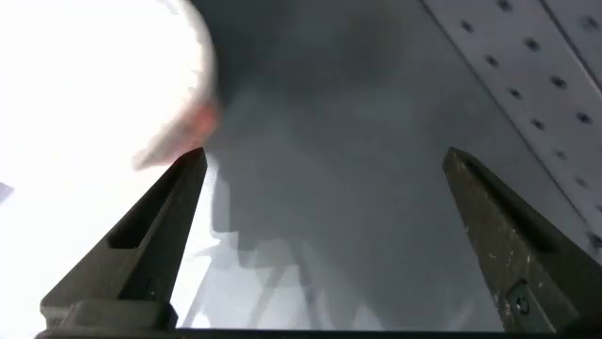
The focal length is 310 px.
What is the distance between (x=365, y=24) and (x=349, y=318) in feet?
0.527

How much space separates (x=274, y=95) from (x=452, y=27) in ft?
0.343

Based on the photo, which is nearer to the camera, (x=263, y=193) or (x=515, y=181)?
(x=263, y=193)

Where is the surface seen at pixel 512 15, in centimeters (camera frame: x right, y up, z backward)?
(10.1, 7.2, -14.2)

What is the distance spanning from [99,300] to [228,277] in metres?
0.096

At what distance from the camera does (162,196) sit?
0.097 meters

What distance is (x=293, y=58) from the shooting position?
0.525 feet

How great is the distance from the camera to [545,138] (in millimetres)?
173

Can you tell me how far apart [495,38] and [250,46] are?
0.123 m

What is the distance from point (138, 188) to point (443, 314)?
0.182 metres

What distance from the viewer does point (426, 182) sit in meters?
0.177

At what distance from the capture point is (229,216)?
157 mm

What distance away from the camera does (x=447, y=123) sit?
0.178 m

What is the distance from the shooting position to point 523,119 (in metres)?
0.174

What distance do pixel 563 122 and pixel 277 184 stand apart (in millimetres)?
153

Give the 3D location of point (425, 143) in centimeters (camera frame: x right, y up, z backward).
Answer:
(7.5, 1.6, -17.6)

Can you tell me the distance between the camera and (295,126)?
162mm

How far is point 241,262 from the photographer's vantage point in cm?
15.9

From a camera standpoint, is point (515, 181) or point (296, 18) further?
point (515, 181)

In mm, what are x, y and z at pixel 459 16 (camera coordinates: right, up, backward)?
(86, 81, -160)
